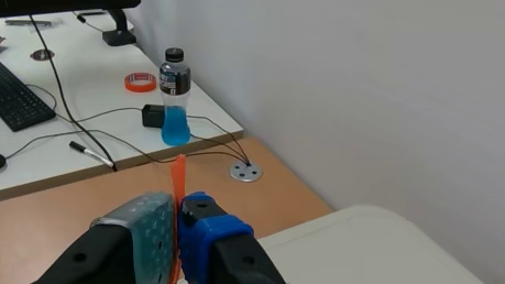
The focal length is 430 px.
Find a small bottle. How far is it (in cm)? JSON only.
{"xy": [174, 76], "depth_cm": 91.4}
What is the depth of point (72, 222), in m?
0.830
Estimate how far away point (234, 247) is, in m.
0.097
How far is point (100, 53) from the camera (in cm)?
139.9
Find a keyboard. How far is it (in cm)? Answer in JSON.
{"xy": [10, 98], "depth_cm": 112.4}
